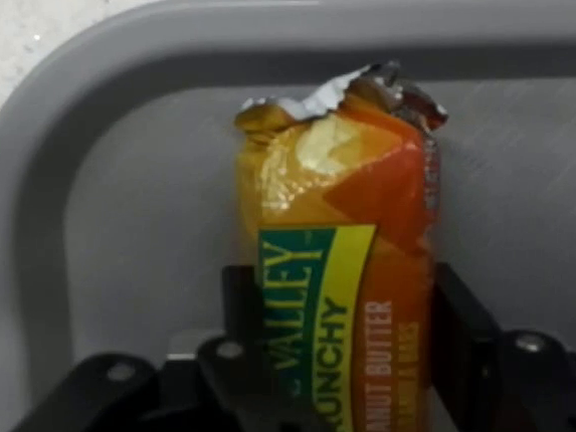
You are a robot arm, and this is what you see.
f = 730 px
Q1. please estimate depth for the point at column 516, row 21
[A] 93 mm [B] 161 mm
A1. B

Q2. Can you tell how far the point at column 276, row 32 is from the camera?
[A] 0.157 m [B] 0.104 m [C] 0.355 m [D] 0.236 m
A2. A

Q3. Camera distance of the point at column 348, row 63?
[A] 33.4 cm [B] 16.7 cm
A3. B

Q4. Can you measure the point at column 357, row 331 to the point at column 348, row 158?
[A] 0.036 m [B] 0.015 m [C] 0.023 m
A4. A

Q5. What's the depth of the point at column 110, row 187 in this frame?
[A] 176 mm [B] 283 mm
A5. A

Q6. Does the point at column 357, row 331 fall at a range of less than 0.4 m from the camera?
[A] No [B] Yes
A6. B

